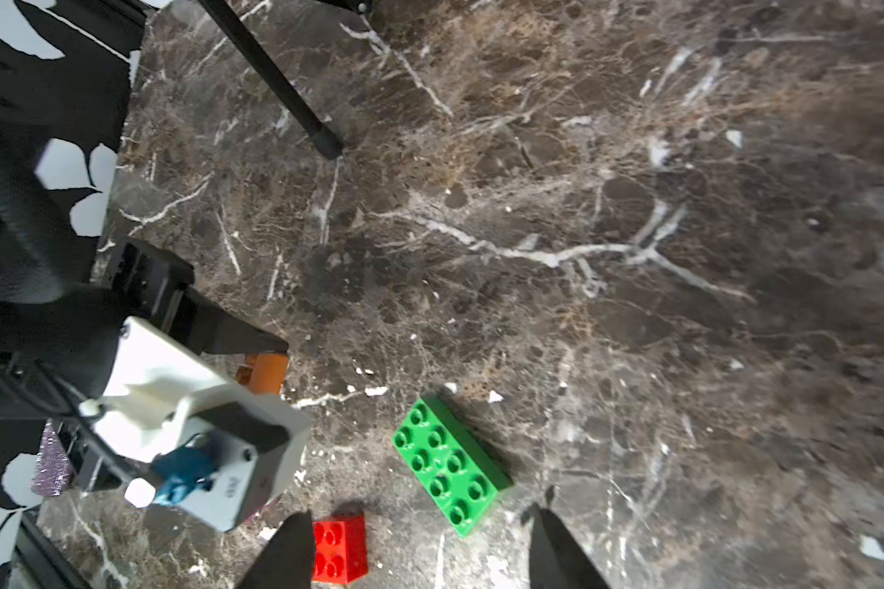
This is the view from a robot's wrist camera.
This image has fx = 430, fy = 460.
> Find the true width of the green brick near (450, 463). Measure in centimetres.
roughly 3.7 centimetres
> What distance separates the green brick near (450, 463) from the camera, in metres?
That's 0.229 metres.
